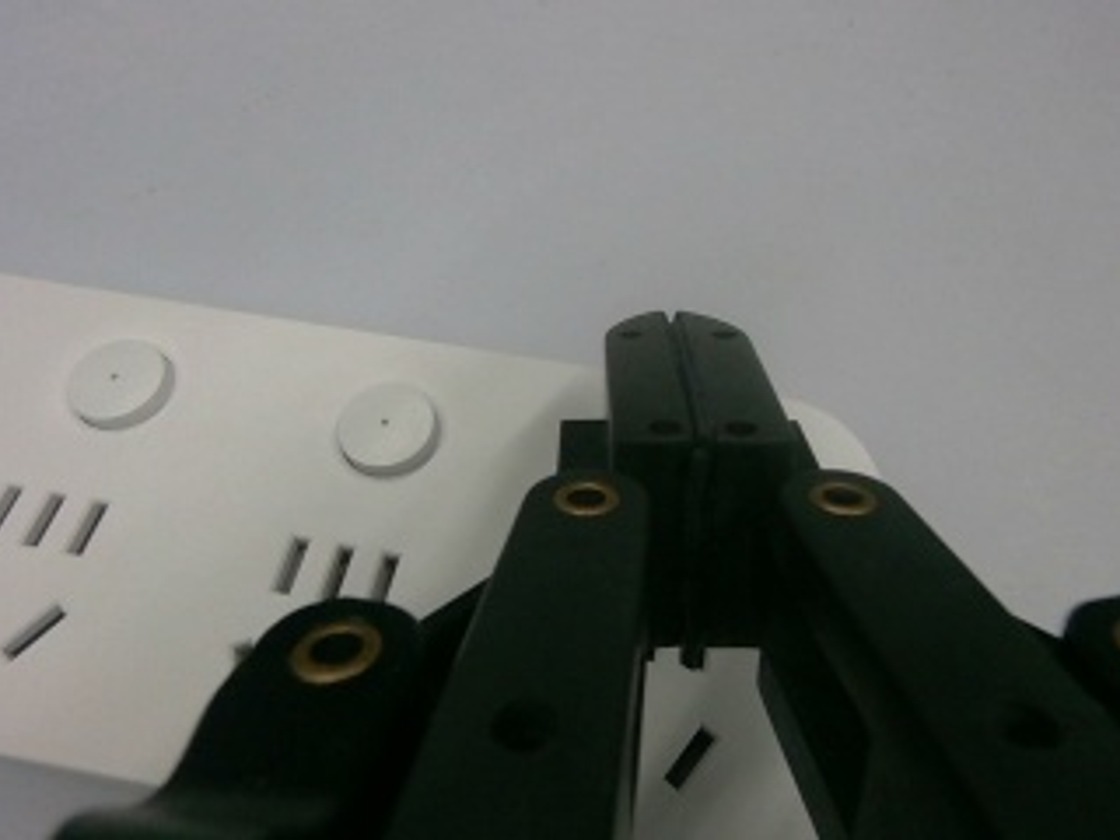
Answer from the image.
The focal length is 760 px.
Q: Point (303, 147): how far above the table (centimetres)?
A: Its height is 0.0 cm.
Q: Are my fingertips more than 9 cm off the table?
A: no
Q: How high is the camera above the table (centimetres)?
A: It's 13.2 cm up.
